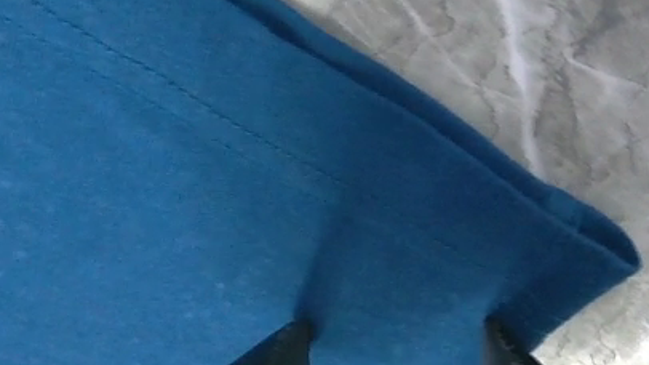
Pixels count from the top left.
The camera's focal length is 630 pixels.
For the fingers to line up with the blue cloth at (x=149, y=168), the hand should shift 49 mm to the left.
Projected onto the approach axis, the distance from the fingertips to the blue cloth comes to 14 mm.
